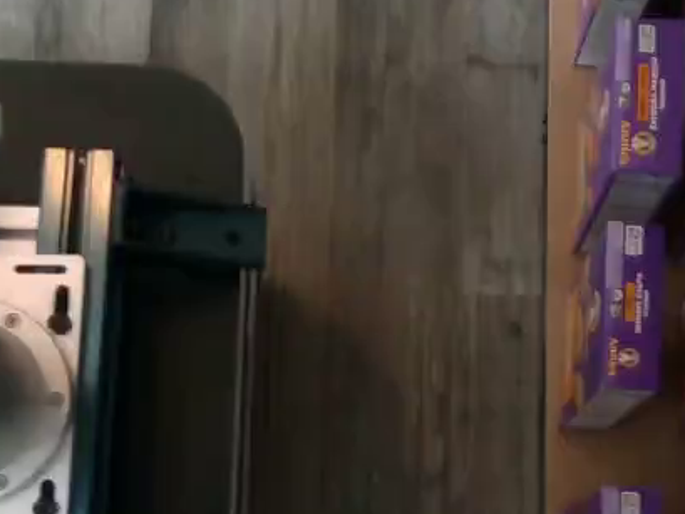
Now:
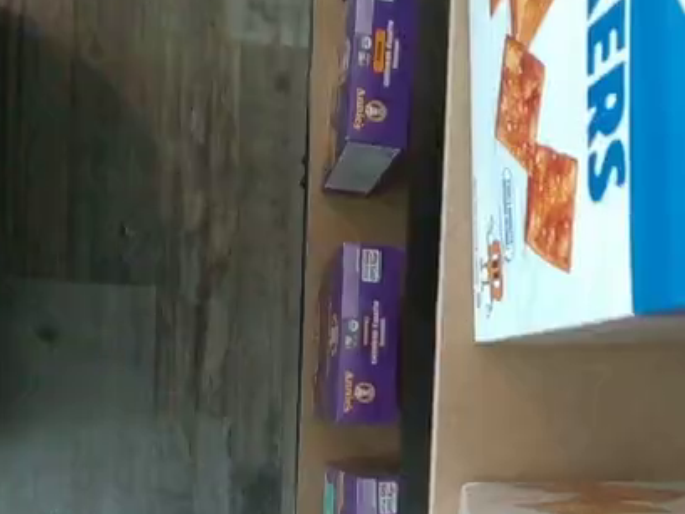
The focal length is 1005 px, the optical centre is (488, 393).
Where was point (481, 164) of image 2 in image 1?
out of view
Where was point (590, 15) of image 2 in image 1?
out of view
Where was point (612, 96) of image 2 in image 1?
out of view
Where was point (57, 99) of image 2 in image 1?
[313, 358]
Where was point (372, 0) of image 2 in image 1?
[621, 256]
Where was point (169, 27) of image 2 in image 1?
[412, 287]
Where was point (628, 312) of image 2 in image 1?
out of view
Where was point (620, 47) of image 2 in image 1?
out of view
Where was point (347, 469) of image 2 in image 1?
out of view
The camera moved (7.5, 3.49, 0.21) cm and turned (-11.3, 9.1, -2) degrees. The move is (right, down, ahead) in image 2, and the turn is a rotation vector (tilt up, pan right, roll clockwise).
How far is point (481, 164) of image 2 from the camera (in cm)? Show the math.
In image 1: out of view, so can't triangulate
Depth ~ 31.3 cm
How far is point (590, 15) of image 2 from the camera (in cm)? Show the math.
In image 1: out of view, so can't triangulate
Depth ~ 21.9 cm
